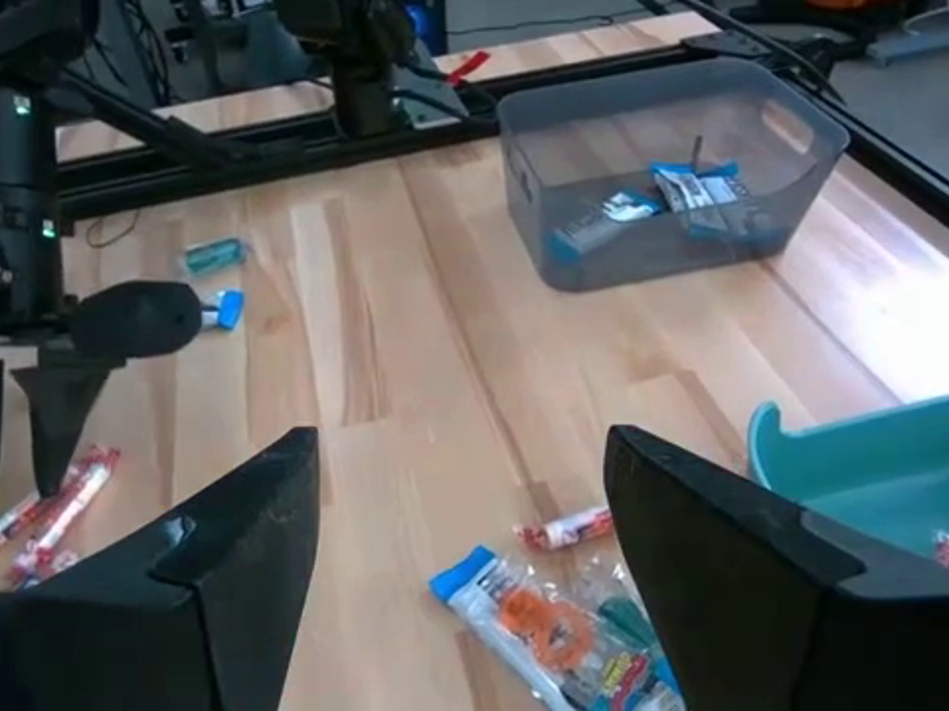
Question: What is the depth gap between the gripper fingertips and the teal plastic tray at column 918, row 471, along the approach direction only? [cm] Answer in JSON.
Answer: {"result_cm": 17}

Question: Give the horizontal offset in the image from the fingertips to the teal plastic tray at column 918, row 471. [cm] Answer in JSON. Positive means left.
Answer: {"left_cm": -23}

